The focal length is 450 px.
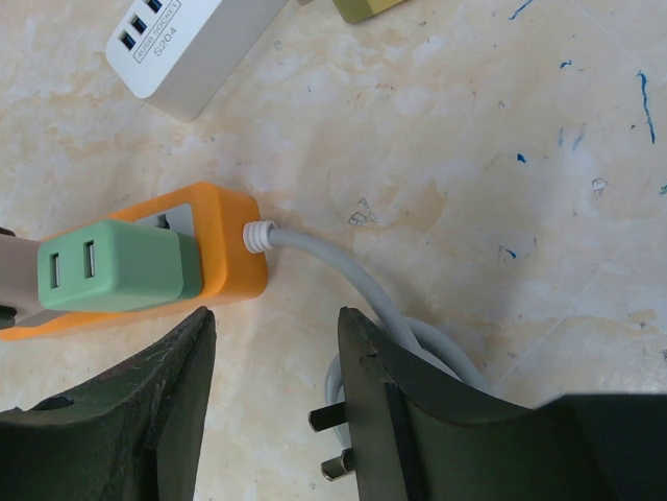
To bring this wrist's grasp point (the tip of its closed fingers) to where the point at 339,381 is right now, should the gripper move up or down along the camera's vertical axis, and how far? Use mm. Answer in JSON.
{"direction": "down", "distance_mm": 31}

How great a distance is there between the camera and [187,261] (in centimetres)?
16.7

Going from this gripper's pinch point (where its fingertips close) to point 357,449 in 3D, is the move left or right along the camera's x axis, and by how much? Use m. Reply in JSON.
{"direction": "right", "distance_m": 0.024}

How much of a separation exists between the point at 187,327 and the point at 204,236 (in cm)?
6.6

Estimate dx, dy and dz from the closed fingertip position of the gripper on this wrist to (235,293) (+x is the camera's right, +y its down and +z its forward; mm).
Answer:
(-23, -3, 37)

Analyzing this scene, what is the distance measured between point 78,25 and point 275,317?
0.237 meters

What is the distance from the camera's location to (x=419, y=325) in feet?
0.546

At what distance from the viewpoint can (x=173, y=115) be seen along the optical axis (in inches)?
8.78

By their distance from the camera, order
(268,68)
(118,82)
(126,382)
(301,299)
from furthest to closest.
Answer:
(118,82)
(268,68)
(301,299)
(126,382)

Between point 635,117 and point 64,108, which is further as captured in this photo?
point 64,108

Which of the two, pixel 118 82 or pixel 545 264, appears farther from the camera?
pixel 118 82

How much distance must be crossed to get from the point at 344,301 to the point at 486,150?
7.9cm

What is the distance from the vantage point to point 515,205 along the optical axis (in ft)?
0.546

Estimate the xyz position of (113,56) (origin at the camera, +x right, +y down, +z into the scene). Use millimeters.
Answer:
(-110, -96, 214)

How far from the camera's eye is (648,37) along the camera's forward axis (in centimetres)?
15.7

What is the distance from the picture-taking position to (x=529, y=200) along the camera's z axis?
0.541ft

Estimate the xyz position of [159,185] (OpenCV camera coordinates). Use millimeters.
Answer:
(-93, -35, 233)

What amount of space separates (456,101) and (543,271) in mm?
71

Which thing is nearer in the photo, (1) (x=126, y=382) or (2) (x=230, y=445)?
(1) (x=126, y=382)

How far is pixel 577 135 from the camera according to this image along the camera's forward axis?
16.2cm

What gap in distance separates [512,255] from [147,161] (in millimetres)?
187

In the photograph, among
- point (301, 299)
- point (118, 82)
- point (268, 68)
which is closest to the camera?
point (301, 299)

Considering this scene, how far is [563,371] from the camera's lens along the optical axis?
0.509 ft

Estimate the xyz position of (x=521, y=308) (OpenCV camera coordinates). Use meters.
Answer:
(0.065, 0.020, 0.162)

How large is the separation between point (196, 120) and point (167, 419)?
0.593 feet

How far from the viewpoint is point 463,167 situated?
175mm

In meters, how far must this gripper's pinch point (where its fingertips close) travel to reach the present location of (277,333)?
0.052
